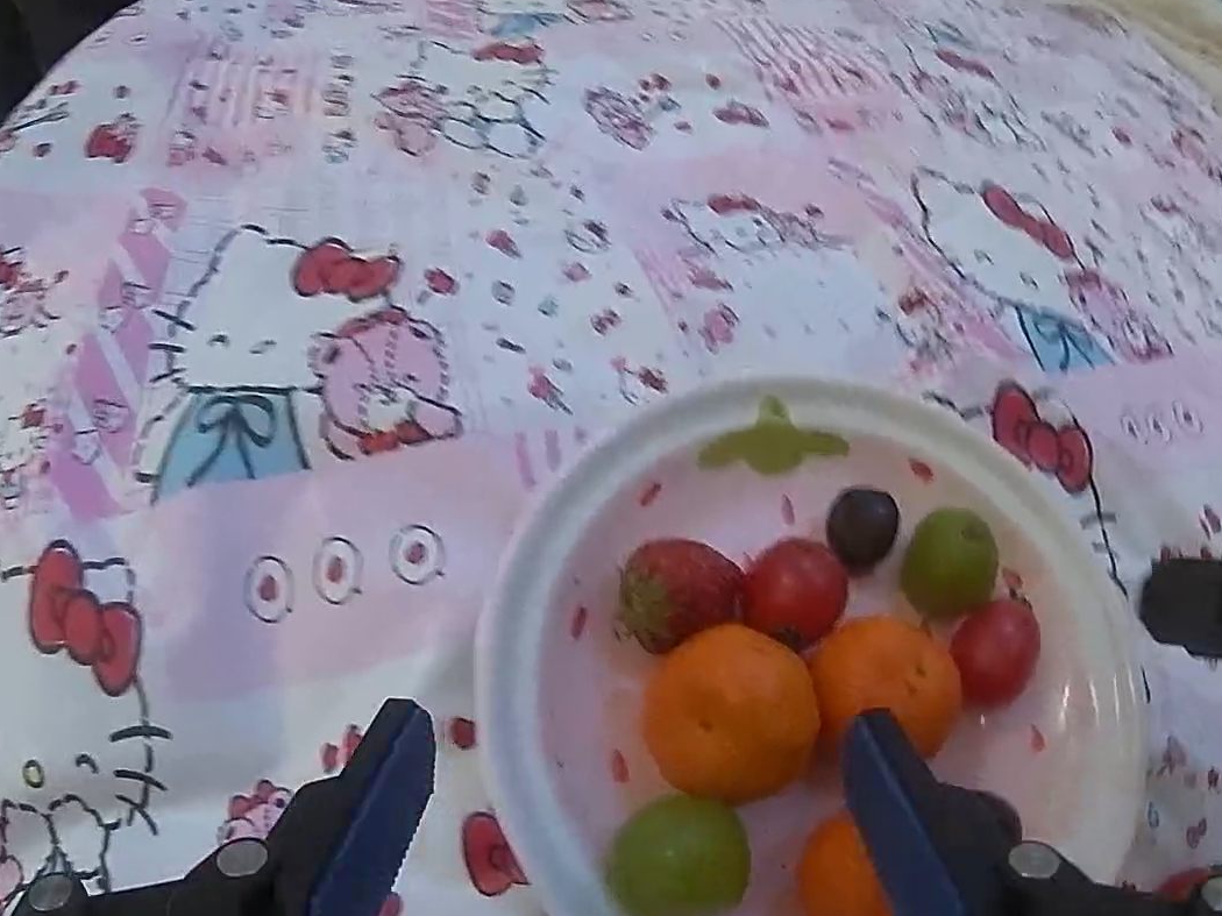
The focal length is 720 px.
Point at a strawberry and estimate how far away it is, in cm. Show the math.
Location: (679, 590)
Opposite edges: (618, 614), (733, 562)
Size in the image = √((733 - 618)² + (614 - 562)²) = 126 px
Real size ≈ 3.3 cm
Depth = focal length × real size / size in the image = 720 × 3.3 / 126 = 18.9 cm
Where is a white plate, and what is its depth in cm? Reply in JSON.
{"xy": [516, 704], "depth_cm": 16.6}
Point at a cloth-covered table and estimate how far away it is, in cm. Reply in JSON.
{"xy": [283, 250], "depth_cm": 24.2}
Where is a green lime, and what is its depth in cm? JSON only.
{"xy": [679, 861], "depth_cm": 14.6}
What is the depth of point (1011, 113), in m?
0.38
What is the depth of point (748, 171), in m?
0.31
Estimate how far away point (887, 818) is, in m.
0.09
